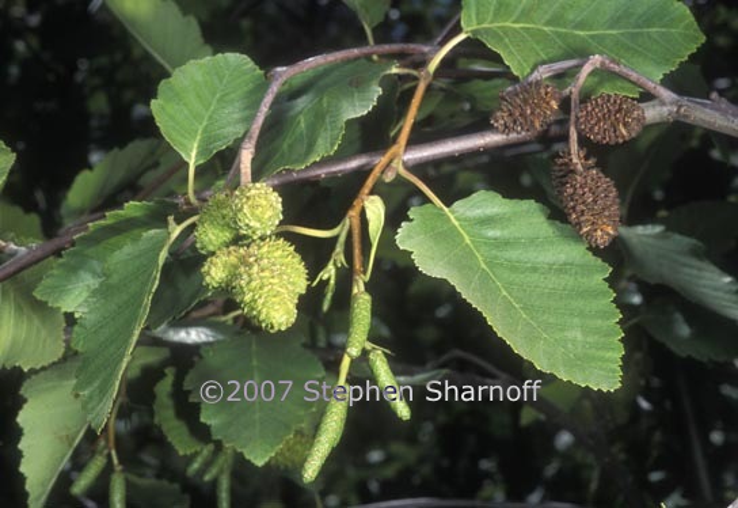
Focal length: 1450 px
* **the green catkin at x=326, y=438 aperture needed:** 4 mm
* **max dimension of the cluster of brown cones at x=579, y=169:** 31 mm
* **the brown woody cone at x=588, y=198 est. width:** 10 mm
